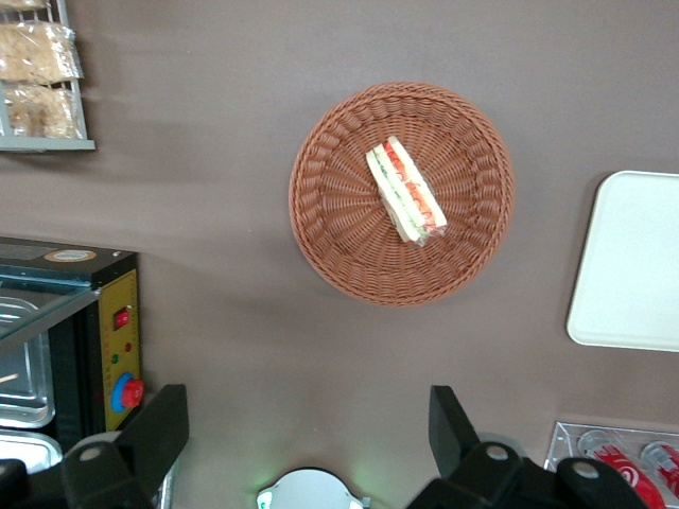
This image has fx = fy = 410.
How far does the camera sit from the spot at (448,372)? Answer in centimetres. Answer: ~66.8 centimetres.
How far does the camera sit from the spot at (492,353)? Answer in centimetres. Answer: ~65.7 centimetres.
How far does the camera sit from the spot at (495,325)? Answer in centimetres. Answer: ~64.4 centimetres.
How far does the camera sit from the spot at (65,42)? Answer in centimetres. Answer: ~51.9 centimetres.
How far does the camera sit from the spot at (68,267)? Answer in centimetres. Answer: ~52.5 centimetres.
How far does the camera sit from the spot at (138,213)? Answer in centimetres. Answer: ~61.4 centimetres.
